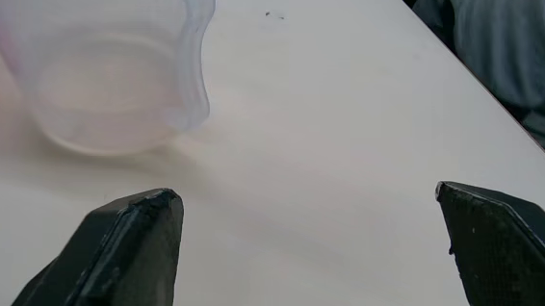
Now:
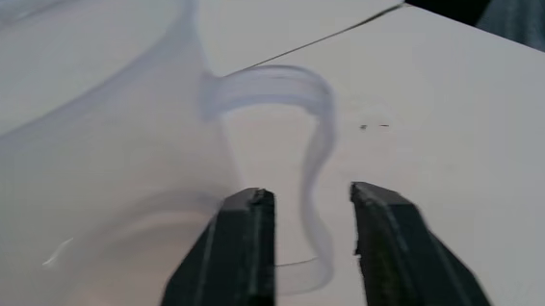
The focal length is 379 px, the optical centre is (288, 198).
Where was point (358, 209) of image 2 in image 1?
on the gripper
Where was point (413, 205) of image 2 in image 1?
on the gripper
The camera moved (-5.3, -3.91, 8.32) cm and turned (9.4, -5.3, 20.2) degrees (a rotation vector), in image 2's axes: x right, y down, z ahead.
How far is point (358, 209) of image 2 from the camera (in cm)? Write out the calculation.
Match in image 1: it moves with the camera, so can't triangulate
Depth by eye ~ 8.7 cm
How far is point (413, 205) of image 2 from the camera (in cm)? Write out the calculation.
Match in image 1: it moves with the camera, so can't triangulate
Depth by eye ~ 7.5 cm
